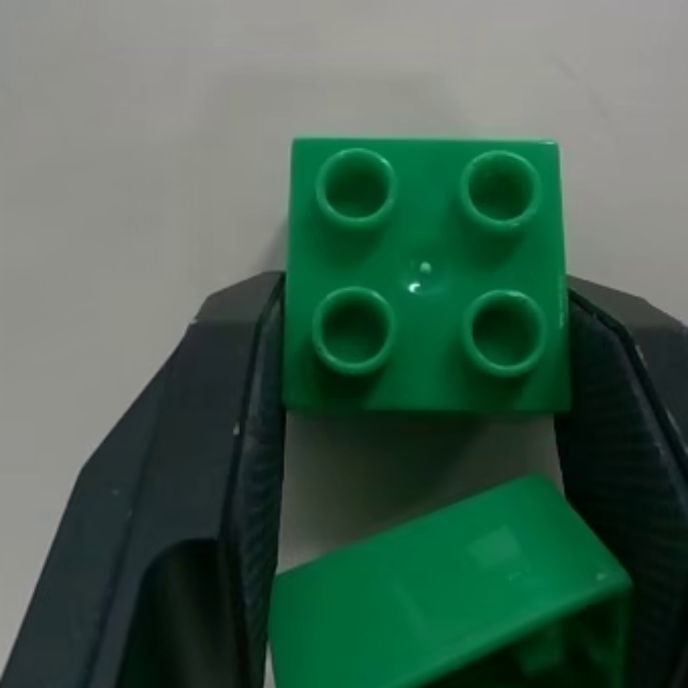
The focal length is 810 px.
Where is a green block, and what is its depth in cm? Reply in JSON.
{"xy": [425, 242], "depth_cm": 9.1}
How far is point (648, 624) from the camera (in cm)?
6.8
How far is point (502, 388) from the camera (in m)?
0.088
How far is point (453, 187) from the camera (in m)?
0.092
